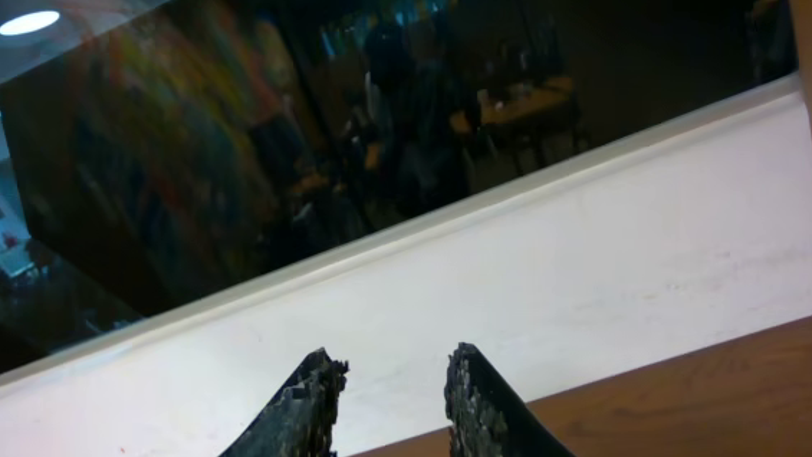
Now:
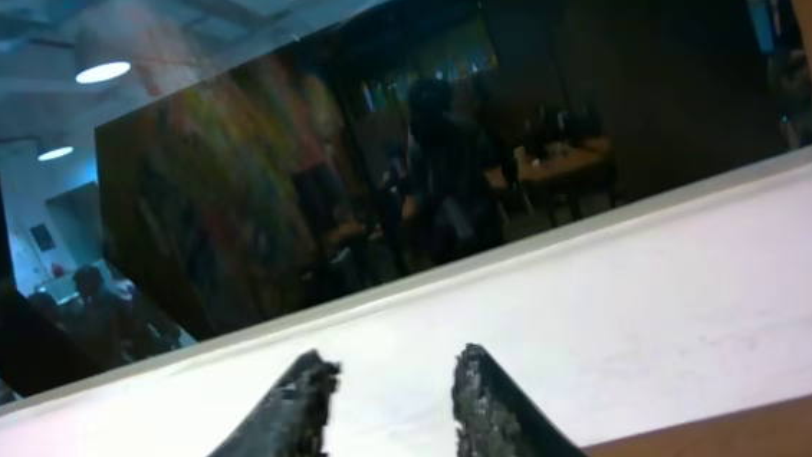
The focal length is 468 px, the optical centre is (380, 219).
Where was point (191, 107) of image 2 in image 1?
[130, 58]
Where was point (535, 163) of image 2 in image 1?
[498, 105]
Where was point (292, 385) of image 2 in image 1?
on the gripper
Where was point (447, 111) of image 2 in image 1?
[410, 55]
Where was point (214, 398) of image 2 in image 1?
[180, 367]
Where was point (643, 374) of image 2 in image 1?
[611, 318]
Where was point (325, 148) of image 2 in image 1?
[283, 99]
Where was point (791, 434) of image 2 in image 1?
[748, 366]
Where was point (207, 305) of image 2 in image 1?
[165, 272]
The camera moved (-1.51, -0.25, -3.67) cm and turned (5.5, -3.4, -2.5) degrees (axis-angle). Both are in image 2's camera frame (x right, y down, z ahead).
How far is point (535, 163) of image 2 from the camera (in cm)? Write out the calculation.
In image 1: (498, 105)
Lens distortion: small
Corrected for the turn = (498, 105) rotated by (-5.5, 3.4, 2.5) degrees = (530, 156)
Disparity in y = 156 − 163 = -7 px, too small to triangulate
Estimated depth ≈ 77.8 cm
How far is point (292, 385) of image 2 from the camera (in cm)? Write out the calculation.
In image 1: it moves with the camera, so can't triangulate
Estimated depth ≈ 8.1 cm
